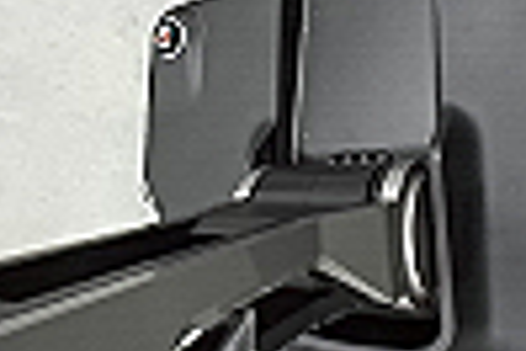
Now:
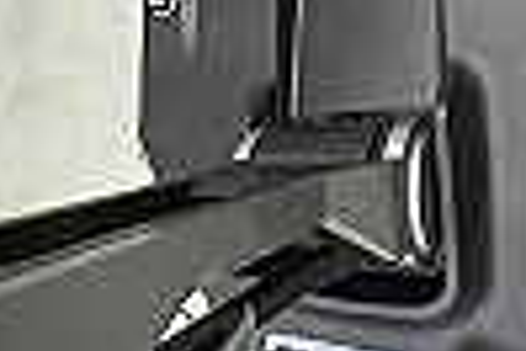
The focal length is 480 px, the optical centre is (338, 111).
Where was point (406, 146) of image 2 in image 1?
[401, 188]
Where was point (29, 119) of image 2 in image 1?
[32, 153]
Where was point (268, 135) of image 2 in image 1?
[267, 176]
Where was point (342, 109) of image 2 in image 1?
[342, 150]
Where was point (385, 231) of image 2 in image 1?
[380, 273]
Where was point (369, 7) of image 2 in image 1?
[368, 52]
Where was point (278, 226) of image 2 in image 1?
[276, 266]
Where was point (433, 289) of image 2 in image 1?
[428, 332]
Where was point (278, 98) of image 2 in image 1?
[280, 139]
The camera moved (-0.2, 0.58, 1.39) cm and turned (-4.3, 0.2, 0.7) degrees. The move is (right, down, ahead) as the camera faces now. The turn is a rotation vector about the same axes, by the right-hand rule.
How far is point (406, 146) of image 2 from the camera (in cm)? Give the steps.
Match in image 1: (401, 188)
Lens distortion: small
With the camera's turn undone = (401, 188) rotated by (4.3, -0.2, -0.7) degrees = (399, 151)
Parallax in x = 399 - 406 = -7 px, too small to triangulate
Estimated depth ≈ 36.2 cm
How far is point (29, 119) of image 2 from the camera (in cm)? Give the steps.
Match in image 1: (32, 153)
Lens distortion: small
With the camera's turn undone = (32, 153) rotated by (4.3, -0.2, -0.7) degrees = (31, 121)
Parallax in x = 31 - 29 = 2 px, too small to triangulate
Estimated depth ≈ 124.2 cm
